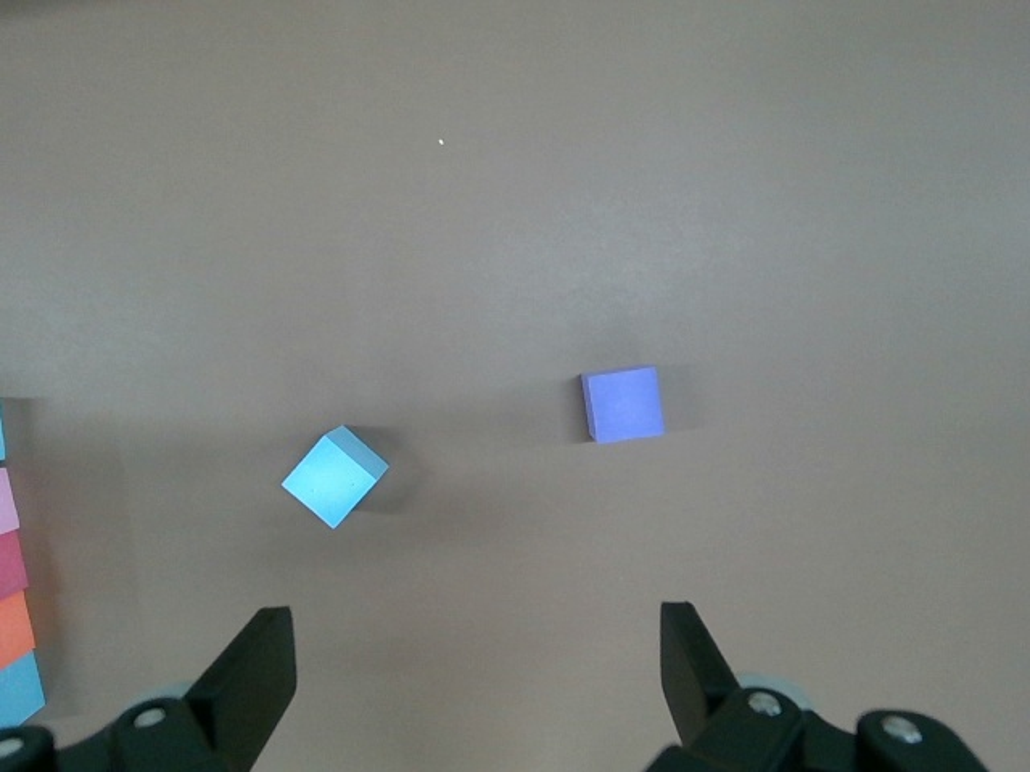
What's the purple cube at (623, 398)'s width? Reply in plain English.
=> Close to 0.065 m.
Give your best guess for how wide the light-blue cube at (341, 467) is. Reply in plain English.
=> About 0.073 m, judging by the image.
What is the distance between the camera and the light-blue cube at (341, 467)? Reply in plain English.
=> About 0.540 m from the camera.
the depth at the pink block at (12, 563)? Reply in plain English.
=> Close to 0.597 m.
